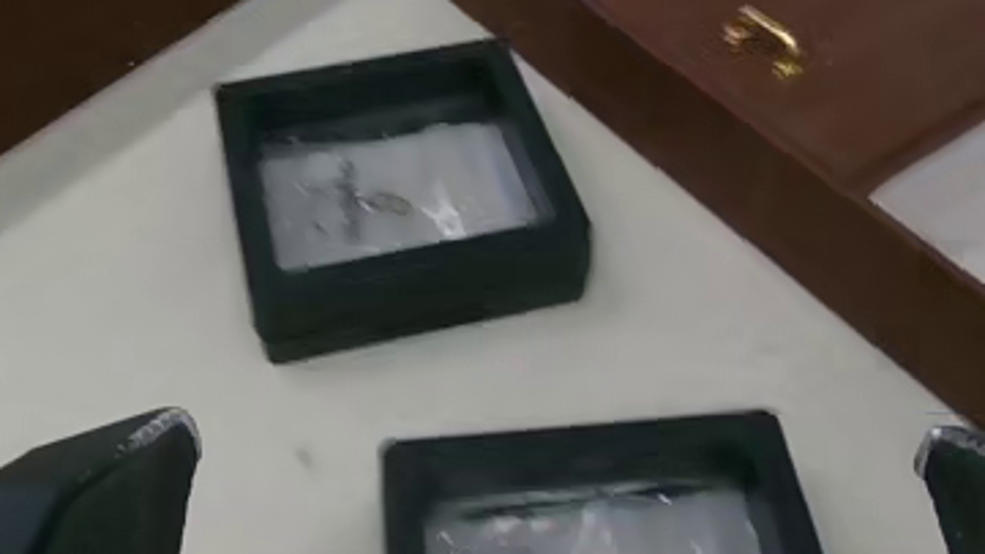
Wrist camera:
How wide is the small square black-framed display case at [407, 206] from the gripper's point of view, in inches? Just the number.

2.6

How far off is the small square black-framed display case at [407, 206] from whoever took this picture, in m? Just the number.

0.223

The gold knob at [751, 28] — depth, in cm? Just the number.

22.5

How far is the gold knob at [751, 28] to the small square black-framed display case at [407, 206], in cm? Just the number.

8.2

